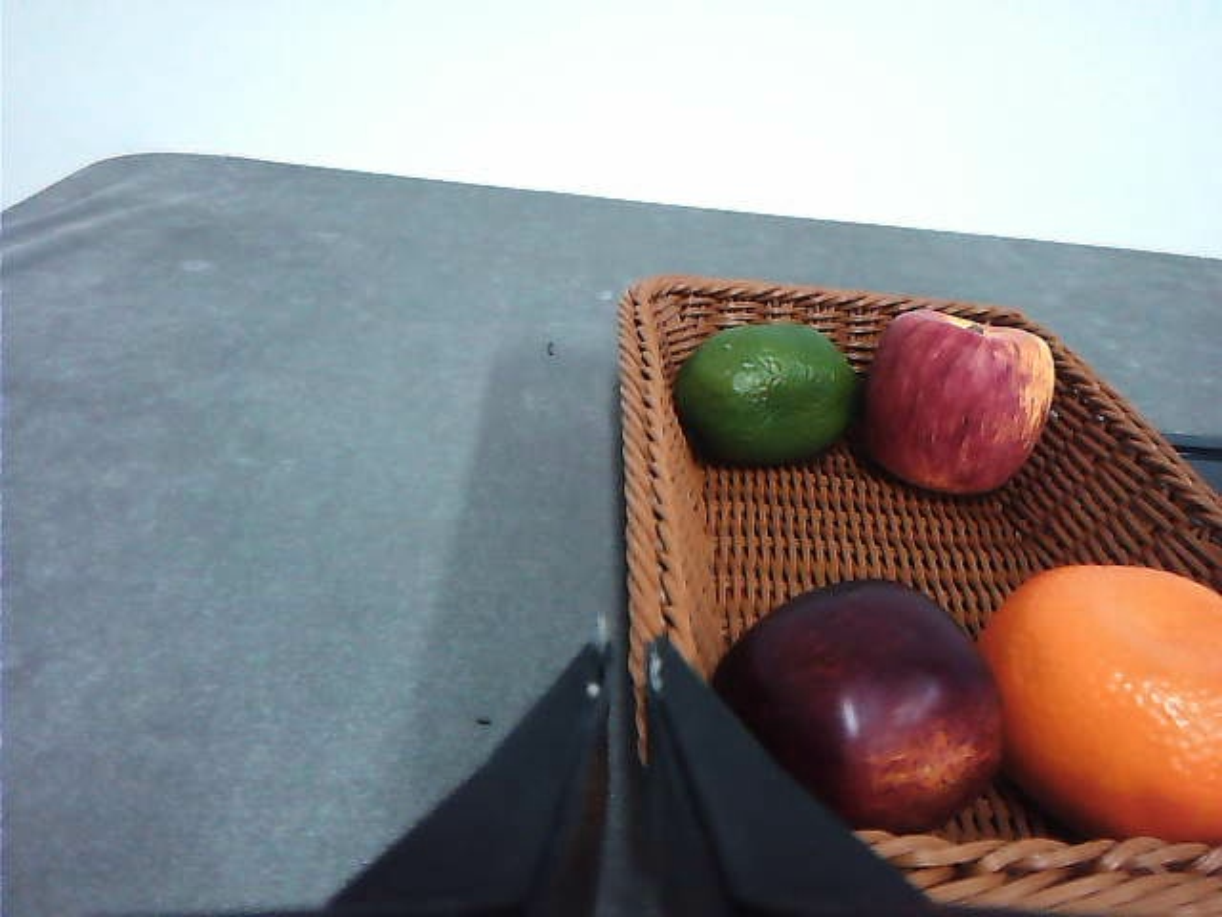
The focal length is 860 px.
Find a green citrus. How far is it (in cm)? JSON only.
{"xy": [764, 394], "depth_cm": 33.7}
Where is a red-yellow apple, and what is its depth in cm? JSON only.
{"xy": [957, 402], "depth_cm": 32.9}
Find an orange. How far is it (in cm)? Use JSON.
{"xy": [1117, 698], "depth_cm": 20.4}
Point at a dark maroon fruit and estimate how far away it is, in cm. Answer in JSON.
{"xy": [865, 698], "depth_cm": 19.2}
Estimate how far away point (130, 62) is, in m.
0.651
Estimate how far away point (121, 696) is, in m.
0.251
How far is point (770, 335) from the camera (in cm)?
34.9
